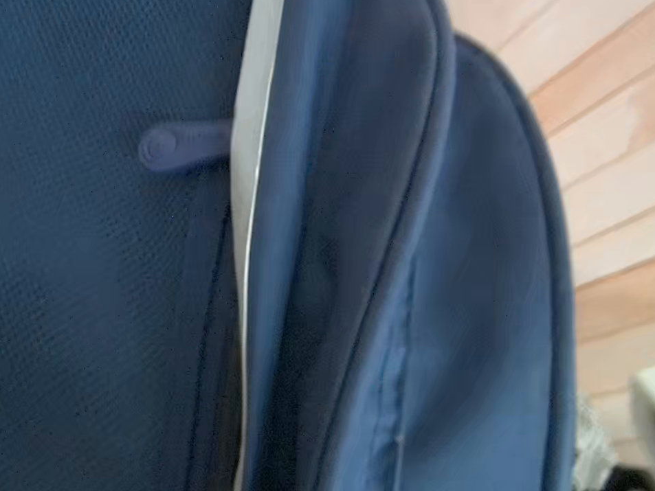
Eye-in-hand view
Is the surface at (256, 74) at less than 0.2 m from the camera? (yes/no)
yes

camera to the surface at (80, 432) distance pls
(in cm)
11.3 cm

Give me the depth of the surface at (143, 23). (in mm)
147 mm

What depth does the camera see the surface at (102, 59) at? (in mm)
143 mm

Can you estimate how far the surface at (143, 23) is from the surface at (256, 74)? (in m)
0.051 m

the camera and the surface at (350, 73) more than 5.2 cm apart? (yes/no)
yes

